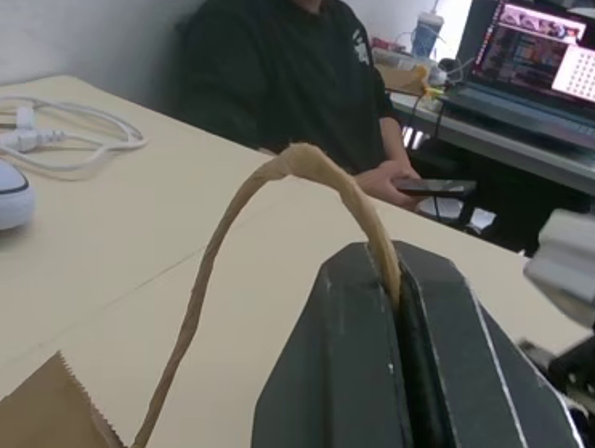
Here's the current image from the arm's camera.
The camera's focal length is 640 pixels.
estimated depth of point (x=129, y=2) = 37.4 in.
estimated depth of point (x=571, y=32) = 50.4 in.
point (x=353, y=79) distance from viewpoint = 44.5 in.
